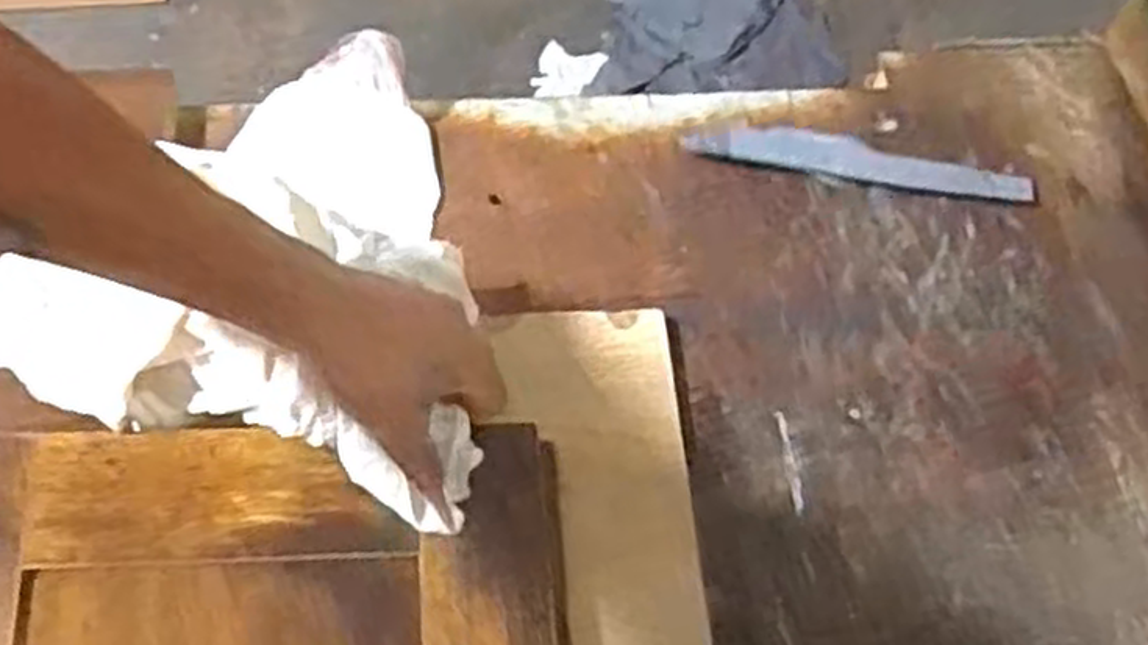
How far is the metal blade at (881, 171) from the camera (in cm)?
70.0
